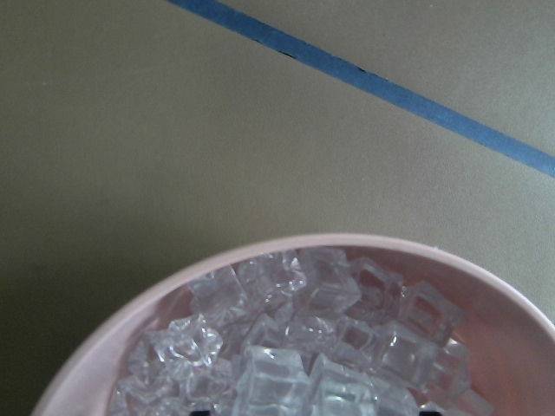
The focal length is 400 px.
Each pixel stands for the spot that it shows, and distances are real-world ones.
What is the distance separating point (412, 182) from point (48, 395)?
0.617 ft

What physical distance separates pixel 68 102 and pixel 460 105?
20.4 cm

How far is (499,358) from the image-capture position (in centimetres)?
16.8

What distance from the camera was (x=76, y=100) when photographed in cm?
20.0

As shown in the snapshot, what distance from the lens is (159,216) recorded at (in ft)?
0.689

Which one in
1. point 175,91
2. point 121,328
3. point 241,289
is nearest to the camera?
point 121,328

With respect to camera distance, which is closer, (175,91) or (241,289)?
(241,289)

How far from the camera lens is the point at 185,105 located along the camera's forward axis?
0.673ft

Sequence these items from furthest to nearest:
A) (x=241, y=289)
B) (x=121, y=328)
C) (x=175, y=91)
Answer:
(x=175, y=91)
(x=241, y=289)
(x=121, y=328)

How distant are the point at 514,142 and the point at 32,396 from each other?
29.8 centimetres

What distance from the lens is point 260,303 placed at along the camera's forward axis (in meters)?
0.162

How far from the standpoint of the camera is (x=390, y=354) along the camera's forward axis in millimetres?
172

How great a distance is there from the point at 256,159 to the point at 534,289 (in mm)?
179

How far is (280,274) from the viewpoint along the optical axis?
0.159 meters

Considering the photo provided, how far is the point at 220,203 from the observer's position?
212 mm

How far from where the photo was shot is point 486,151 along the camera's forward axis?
0.731 ft

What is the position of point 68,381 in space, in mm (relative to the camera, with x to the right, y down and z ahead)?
(-62, 52, 119)

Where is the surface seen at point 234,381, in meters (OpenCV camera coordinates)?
(-0.018, 0.073, 0.167)

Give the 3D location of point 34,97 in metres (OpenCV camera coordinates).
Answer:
(-0.121, -0.054, 0.198)

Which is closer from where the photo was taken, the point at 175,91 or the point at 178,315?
the point at 178,315

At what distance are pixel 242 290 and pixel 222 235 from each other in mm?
59

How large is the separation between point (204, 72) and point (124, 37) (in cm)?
4.2

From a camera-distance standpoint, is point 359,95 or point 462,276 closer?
point 462,276
